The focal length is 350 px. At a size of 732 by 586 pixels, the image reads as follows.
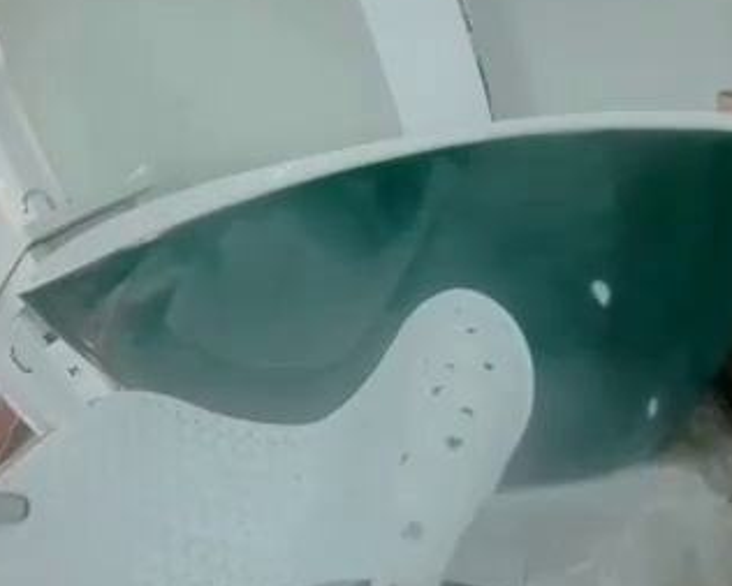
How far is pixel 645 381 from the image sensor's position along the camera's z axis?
0.342m

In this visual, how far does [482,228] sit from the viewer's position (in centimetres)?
28.7

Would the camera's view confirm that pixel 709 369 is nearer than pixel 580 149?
No

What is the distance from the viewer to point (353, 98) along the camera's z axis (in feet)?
3.388

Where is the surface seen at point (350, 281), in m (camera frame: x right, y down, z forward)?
(-0.014, -0.011, 0.333)

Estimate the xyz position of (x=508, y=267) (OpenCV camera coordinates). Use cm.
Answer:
(12.4, -2.6, 30.2)

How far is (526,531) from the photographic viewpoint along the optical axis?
0.433 meters

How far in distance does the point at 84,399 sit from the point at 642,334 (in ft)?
5.007

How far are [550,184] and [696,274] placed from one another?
0.182 metres

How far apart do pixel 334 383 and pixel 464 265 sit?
209 mm

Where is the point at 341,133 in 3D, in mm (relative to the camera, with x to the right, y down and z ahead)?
(-75, -487, 1090)

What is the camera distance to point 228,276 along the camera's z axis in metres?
0.349

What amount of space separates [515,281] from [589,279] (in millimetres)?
69

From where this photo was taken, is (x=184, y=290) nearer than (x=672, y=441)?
Yes

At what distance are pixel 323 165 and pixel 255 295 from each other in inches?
5.68

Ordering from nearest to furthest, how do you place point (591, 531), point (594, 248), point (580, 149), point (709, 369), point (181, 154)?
1. point (580, 149)
2. point (594, 248)
3. point (709, 369)
4. point (591, 531)
5. point (181, 154)

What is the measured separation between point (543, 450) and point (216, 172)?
1.329 metres

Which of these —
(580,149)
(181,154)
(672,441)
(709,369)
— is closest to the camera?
(580,149)

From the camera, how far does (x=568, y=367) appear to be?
34.7 centimetres

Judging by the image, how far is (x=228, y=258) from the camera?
0.338m

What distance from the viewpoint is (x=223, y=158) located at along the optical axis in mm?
1238

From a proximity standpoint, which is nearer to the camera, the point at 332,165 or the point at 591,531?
the point at 332,165

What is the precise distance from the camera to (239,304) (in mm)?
366
